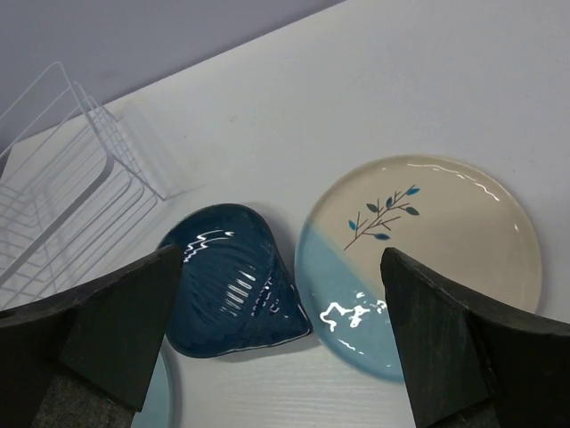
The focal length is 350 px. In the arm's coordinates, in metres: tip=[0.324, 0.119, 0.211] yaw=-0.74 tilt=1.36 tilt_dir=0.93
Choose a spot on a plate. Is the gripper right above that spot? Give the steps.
Plate: pixel (434, 209)
Going straight down, the gripper lands at: (386, 321)
Gap right in the image: about 0.055 m
Gap up in the image: about 0.097 m
Image right, in the arm's axes = (cos(yaw), sin(yaw)) = (cos(-0.74), sin(-0.74)) = (0.738, -0.674)
Image up, in the arm's axes = (-sin(yaw), cos(yaw)) = (0.674, 0.738)
Move = gap right * image right + gap up * image up = 0.055 * (0.738, -0.674) + 0.097 * (0.674, 0.738) = (0.106, 0.035) m
Target = tip + move = (0.324, 0.119) + (0.106, 0.035) = (0.430, 0.154) m
Distance to move = sqrt(0.106^2 + 0.035^2) = 0.112 m
Lined up (within 0.02 m)? 0.112 >= 0.02, so no
